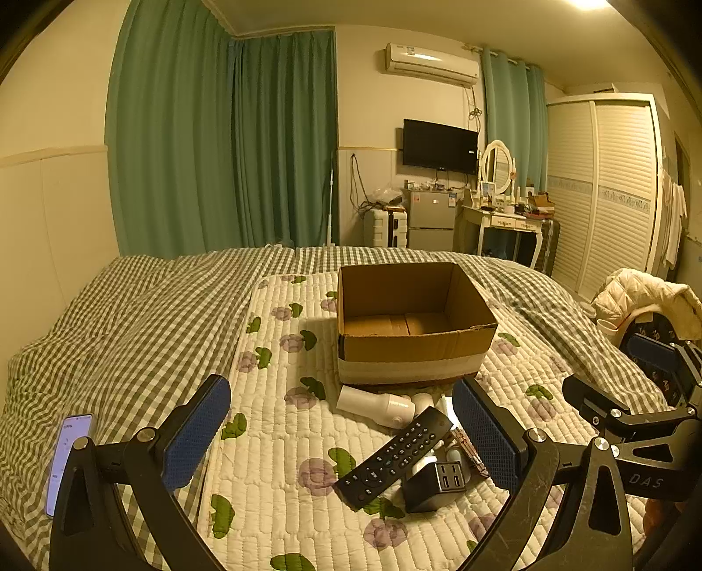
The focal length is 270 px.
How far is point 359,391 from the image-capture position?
0.331 meters

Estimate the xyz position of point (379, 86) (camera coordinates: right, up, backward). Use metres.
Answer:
(0.347, 1.908, -1.835)

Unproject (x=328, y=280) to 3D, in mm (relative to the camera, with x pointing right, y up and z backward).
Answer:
(-29, 50, -644)

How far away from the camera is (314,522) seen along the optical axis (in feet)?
0.665

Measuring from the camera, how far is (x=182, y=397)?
278mm

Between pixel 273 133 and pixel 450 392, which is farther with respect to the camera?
pixel 273 133

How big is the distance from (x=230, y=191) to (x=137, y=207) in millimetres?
1242

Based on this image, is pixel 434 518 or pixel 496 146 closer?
pixel 434 518

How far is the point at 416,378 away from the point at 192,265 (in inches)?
26.99

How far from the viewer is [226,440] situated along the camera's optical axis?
0.886 ft

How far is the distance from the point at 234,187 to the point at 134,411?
2.359 m

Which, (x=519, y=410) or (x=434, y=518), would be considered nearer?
(x=434, y=518)

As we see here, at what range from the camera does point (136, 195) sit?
0.904m

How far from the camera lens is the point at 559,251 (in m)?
2.010

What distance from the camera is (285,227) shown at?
2397mm

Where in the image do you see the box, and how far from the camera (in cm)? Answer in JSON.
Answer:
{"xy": [412, 325], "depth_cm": 49.7}

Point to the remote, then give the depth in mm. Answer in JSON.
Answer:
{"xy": [392, 457], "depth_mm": 256}

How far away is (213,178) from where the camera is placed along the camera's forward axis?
1679mm

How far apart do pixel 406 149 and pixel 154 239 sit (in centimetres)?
204.2
